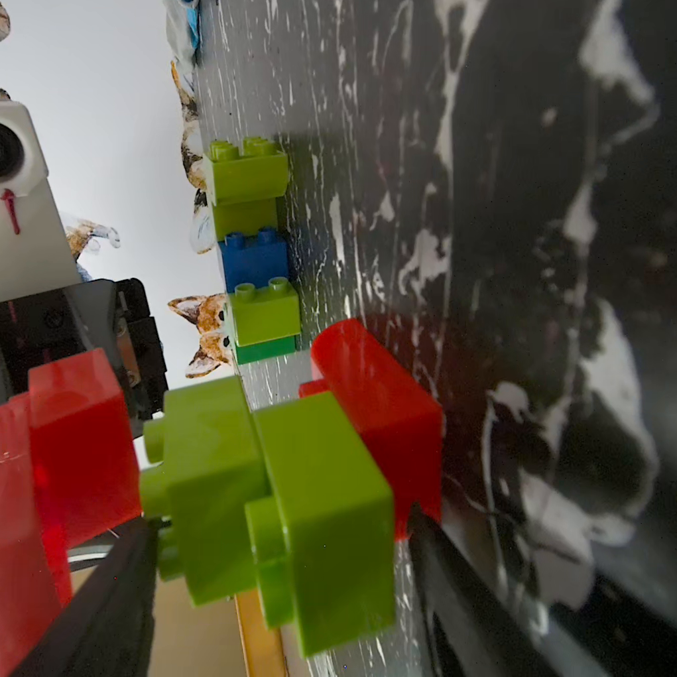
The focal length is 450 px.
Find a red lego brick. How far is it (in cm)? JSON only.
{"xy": [390, 407], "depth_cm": 9.4}
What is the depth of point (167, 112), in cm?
72.6
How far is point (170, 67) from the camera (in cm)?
71.8
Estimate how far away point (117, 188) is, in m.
0.731
